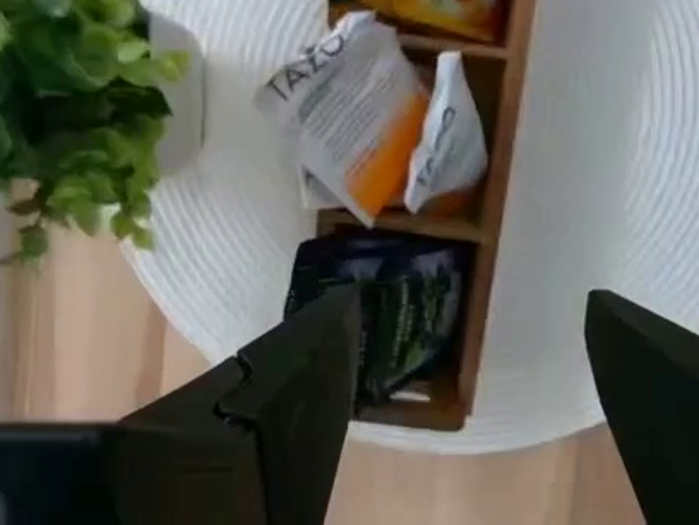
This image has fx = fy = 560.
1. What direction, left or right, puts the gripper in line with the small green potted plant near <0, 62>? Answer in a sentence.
To bring the tool in line with the small green potted plant near <0, 62>, nudge it left.
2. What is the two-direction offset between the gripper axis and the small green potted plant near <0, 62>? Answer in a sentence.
To center the small green potted plant near <0, 62> on the tool axis, the gripper moves 12.4 centimetres to the left and 4.5 centimetres up.
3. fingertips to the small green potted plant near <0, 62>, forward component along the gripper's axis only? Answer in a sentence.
The forward offset of the small green potted plant near <0, 62> from the gripper's fingertips along the gripper's axis is 5.3 centimetres.
